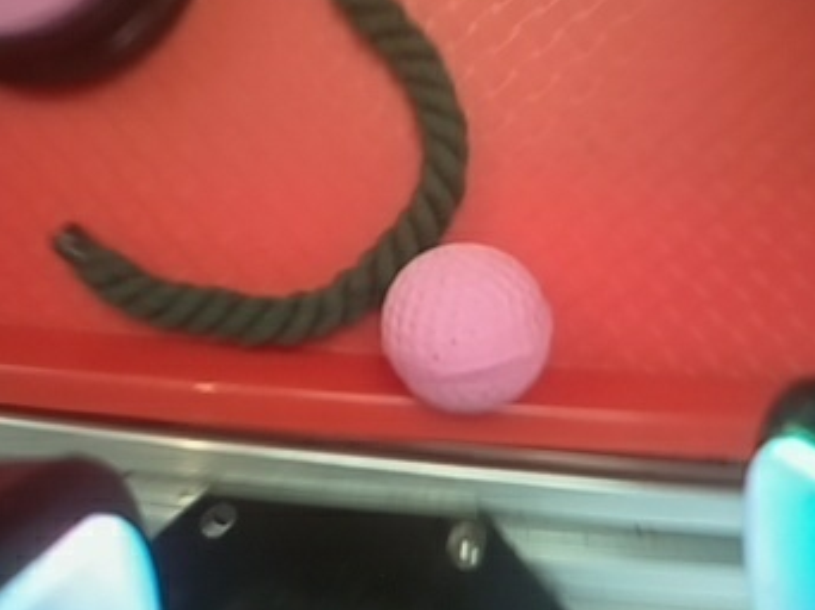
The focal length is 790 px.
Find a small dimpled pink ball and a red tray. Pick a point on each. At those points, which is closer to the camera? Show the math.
Small dimpled pink ball: at (463, 313), depth ≈ 18.3 cm
Red tray: at (761, 170), depth ≈ 21.5 cm
Comparison: 18.3 < 21.5
Closer to the camera: small dimpled pink ball
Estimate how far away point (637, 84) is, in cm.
21.5
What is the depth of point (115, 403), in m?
0.197
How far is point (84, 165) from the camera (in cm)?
21.1
